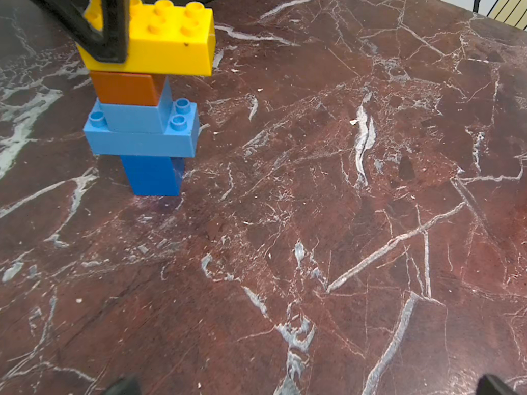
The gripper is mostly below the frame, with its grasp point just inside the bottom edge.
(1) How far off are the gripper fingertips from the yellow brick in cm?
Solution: 16
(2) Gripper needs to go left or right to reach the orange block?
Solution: left
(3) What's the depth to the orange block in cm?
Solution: 19
